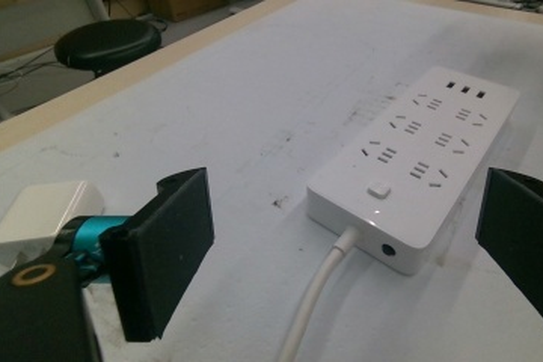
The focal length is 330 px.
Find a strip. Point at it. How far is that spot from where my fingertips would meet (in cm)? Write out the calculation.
Where the fingertips would meet: pixel (343, 202), depth ≈ 11.4 cm
Strip: pixel (417, 162), depth ≈ 22.9 cm
Ahead = object depth - fingertip depth = 22.9 - 11.4 = 11.5 cm
Right of the fingertips ≈ 6.2 cm
Down from the fingertips ≈ -2.1 cm
Straight-line distance = √(ahead² + right² + down²) = √(11.5² + 6.2² + (-2.1)²) = 13.2 cm
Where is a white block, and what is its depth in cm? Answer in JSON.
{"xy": [44, 210], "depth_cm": 20.3}
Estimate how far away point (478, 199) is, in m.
0.243
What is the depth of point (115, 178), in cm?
26.1
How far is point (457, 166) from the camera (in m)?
0.226
